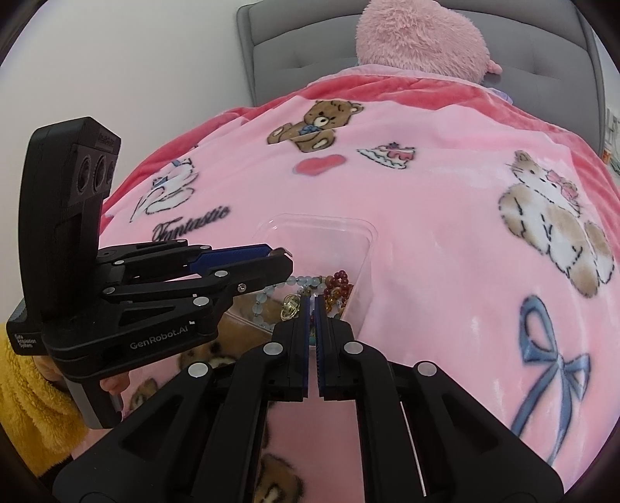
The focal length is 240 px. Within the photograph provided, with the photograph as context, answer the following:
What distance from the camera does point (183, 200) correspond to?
394mm

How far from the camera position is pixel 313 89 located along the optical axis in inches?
20.65

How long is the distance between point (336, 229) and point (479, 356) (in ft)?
0.627

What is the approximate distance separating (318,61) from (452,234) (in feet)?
2.845

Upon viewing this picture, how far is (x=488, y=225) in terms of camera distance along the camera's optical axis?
0.196m

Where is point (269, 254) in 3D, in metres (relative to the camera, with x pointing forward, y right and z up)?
(0.165, -0.027, -0.007)

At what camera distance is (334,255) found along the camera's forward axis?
0.239 meters

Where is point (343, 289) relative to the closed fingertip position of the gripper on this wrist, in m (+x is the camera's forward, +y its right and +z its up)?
(0.058, 0.027, 0.001)

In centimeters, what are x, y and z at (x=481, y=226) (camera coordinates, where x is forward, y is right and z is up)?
(19.9, 17.8, 1.8)

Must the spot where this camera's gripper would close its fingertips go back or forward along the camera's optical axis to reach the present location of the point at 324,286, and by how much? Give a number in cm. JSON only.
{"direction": "forward", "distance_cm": 7.5}

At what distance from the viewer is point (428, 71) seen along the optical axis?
0.458 m

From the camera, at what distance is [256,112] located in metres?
0.660

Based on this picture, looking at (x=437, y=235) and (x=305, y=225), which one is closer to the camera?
(x=437, y=235)

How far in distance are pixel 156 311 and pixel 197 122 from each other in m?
1.062

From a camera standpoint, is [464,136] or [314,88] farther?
[314,88]

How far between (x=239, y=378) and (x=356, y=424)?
0.115 meters

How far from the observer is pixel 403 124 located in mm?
392

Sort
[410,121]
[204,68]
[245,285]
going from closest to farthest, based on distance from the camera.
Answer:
[245,285], [410,121], [204,68]

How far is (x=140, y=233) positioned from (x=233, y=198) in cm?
20.5

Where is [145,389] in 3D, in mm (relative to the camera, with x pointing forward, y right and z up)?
(167, -167, -150)

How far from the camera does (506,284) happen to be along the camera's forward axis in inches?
6.00

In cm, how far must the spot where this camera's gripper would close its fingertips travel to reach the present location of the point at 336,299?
6.3

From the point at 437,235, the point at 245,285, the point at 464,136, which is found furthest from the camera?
the point at 464,136

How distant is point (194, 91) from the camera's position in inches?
31.45

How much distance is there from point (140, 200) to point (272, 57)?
857 millimetres

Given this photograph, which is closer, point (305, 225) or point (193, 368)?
point (193, 368)

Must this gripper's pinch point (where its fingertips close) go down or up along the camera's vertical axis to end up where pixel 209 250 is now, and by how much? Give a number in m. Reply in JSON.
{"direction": "up", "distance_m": 0.033}
